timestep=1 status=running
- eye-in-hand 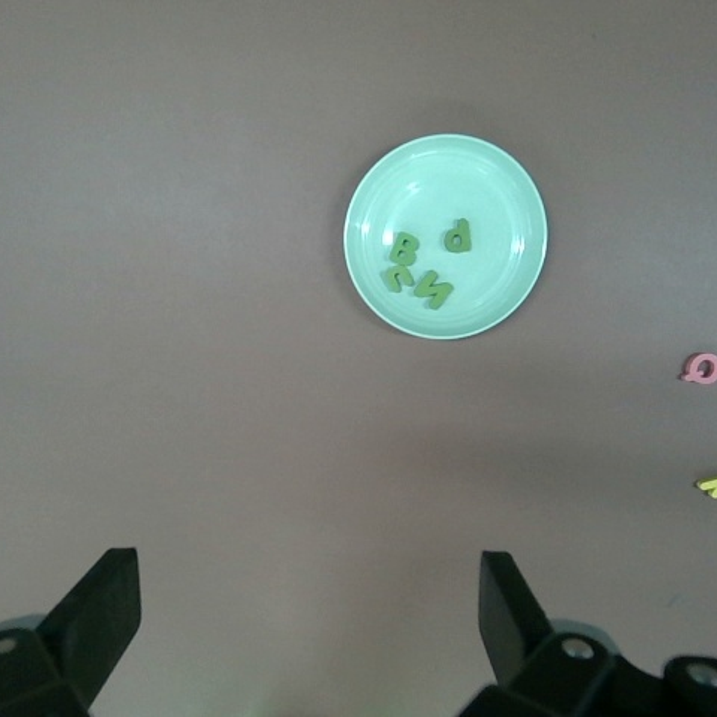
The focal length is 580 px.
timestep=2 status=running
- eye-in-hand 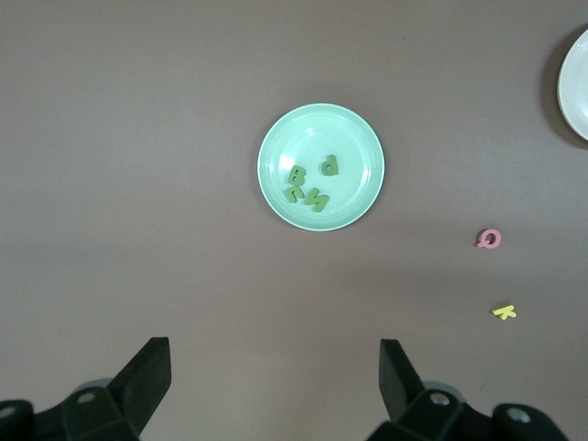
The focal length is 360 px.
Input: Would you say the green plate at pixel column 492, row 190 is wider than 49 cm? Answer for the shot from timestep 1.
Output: No.
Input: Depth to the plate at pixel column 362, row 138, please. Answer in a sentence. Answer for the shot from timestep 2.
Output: I'd say 56.4 cm.
